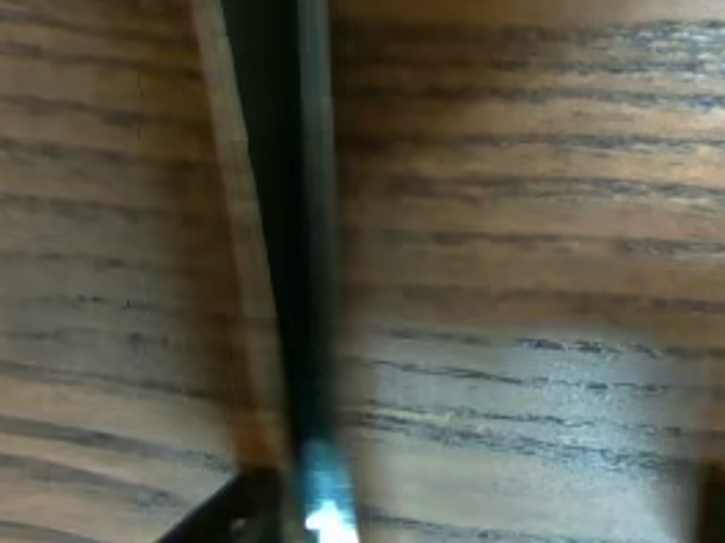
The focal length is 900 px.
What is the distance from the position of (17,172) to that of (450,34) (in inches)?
1.61

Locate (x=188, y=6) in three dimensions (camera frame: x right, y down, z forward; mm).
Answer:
(-14, -22, 74)

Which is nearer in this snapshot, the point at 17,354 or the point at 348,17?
the point at 348,17

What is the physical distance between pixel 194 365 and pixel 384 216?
1.01 inches

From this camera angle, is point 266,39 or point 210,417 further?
point 210,417

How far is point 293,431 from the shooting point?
0.312 ft

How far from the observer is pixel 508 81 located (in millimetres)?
73

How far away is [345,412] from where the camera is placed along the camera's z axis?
0.093 meters

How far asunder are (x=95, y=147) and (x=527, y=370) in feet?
0.147

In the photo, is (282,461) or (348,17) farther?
(282,461)

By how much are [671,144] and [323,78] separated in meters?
0.030

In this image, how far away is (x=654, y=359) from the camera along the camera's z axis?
8.5 cm

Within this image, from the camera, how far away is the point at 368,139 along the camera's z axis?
78 millimetres

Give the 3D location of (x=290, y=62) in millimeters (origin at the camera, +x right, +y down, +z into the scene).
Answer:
(-6, -18, 75)

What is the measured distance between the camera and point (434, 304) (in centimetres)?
8.5

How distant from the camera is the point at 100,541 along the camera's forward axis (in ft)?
0.350

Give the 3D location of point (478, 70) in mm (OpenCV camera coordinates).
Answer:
(10, -17, 73)

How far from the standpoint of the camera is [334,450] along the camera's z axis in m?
0.096

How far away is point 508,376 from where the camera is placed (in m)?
0.088
